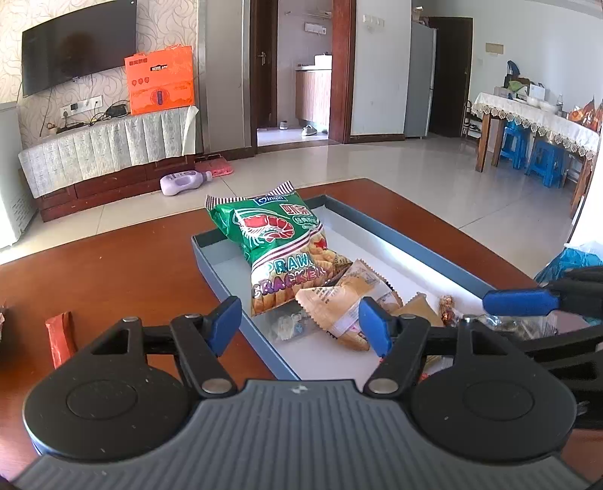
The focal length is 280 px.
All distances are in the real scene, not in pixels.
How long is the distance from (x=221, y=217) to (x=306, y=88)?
3468mm

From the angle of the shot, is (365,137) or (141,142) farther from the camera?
(365,137)

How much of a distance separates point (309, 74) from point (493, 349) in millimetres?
3594

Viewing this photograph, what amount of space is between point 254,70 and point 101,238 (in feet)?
6.635

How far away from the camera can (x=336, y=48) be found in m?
2.275

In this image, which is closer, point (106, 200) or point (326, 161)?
point (106, 200)

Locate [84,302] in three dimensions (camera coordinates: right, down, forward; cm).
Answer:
(-21.8, 7.0, 21.7)

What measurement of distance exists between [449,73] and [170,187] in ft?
14.403

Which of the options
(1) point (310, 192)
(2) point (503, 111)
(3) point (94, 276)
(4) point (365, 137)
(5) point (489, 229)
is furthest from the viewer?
(4) point (365, 137)

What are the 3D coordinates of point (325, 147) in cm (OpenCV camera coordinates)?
(23.0, -81.3, 255.2)

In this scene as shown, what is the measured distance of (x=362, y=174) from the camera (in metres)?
1.923

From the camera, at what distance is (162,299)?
0.772 ft

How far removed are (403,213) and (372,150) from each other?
2355mm

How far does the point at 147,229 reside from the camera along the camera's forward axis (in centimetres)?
34.1

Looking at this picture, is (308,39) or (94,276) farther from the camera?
(308,39)

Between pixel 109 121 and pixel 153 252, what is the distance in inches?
65.00

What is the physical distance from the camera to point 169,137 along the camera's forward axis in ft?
4.883

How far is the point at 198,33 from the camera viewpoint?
1539 millimetres

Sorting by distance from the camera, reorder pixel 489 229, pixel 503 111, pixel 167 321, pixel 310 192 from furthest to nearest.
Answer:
pixel 503 111 → pixel 489 229 → pixel 310 192 → pixel 167 321

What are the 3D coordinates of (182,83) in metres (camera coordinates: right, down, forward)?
(-0.683, -0.873, 1.358)

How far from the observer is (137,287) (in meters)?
0.245

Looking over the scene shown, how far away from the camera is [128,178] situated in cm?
149.5

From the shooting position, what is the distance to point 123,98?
154.6cm
